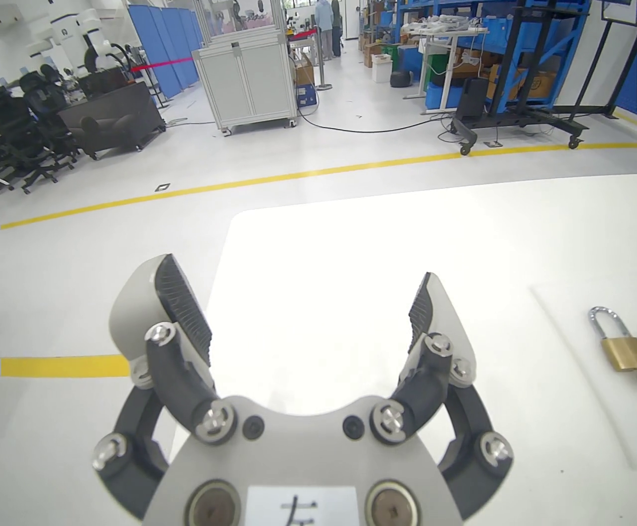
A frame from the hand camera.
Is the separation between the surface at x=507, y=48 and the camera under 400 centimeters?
yes
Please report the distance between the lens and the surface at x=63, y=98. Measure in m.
2.528 meters
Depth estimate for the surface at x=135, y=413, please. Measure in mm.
73 millimeters
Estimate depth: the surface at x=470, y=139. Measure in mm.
1808 millimeters
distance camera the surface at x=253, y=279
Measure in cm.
34.1 centimeters
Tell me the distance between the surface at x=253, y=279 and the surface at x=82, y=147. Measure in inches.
153.4 inches
